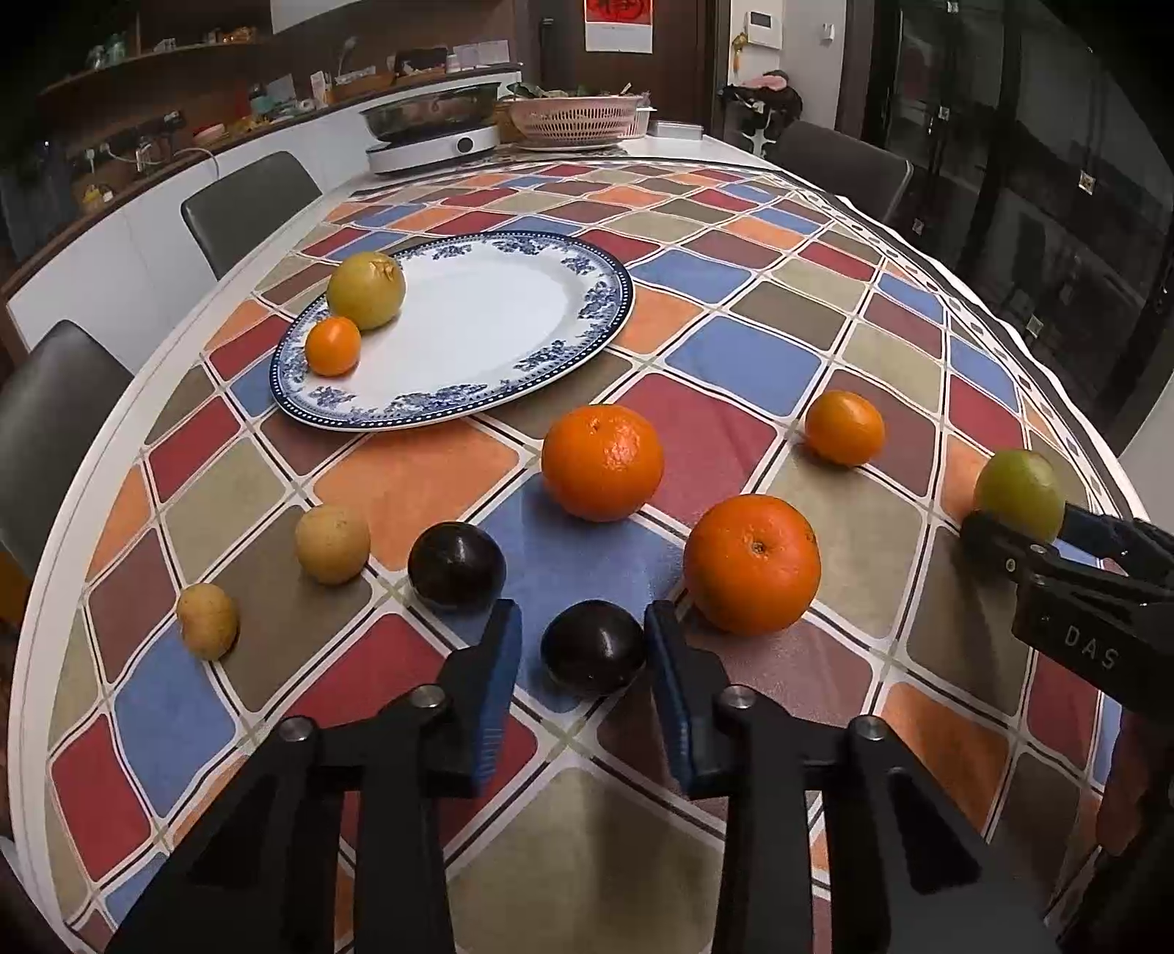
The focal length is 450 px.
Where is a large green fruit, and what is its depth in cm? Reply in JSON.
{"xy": [365, 289], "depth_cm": 20.8}
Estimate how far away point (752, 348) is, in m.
0.22
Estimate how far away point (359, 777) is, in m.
0.06
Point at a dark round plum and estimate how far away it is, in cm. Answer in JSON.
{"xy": [593, 647], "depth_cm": 10.7}
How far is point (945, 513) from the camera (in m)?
0.15
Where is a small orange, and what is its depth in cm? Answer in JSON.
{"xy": [601, 452], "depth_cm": 13.3}
